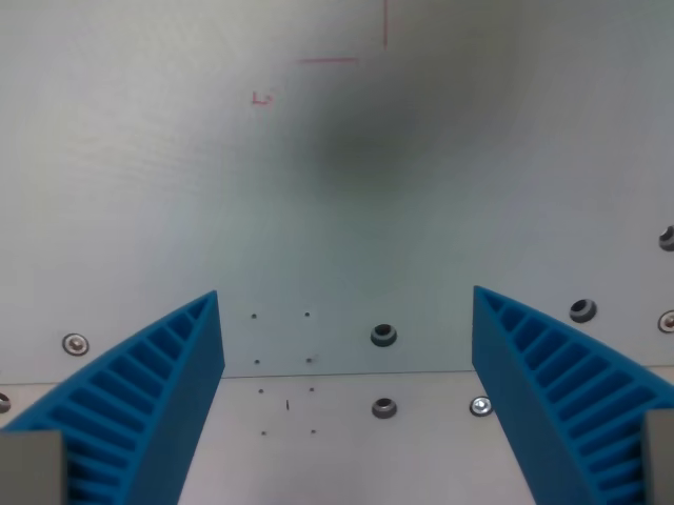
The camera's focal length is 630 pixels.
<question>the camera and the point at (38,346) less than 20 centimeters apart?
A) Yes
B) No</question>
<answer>B) No</answer>
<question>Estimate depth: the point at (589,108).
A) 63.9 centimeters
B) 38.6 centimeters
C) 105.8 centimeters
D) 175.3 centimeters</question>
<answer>B) 38.6 centimeters</answer>
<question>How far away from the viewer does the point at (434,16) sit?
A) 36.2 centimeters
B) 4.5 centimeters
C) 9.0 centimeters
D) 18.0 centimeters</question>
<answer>A) 36.2 centimeters</answer>
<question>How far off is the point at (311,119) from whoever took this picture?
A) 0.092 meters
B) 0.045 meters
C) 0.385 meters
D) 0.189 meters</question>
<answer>C) 0.385 meters</answer>
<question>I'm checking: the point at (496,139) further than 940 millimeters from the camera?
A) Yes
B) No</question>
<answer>B) No</answer>
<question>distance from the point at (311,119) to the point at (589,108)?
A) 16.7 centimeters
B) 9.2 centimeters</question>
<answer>A) 16.7 centimeters</answer>
